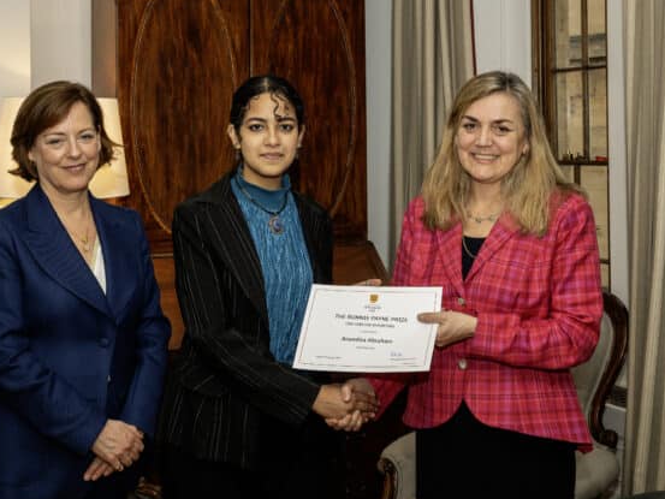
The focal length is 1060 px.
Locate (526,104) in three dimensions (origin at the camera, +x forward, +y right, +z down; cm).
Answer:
(221, 40, -30)

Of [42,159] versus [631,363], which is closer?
[42,159]

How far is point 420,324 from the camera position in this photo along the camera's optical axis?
217 centimetres

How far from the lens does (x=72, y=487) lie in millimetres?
2233

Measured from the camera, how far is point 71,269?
2.22 m

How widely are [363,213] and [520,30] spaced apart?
99 centimetres

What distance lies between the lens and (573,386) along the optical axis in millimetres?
2222

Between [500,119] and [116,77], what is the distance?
2.10m

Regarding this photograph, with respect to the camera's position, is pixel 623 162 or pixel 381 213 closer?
pixel 623 162

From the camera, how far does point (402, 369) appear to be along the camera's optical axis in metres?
2.17

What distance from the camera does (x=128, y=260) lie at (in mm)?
2351

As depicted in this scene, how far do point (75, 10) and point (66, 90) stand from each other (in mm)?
2142

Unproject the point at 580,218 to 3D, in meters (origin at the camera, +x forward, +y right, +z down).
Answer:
(2.16, 0.50, -0.06)

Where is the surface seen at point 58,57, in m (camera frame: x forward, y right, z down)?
(4.31, -1.12, -0.78)

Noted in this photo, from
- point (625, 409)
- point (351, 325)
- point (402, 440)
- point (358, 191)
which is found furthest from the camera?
point (358, 191)

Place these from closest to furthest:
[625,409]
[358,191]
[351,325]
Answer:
[351,325] < [625,409] < [358,191]

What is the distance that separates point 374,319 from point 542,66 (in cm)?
239

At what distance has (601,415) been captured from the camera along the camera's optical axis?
130 inches

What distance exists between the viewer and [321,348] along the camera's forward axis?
221 cm

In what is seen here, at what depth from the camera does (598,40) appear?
159 inches

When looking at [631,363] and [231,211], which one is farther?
[631,363]

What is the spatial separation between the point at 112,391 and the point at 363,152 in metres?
2.31

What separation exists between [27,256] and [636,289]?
2029 millimetres
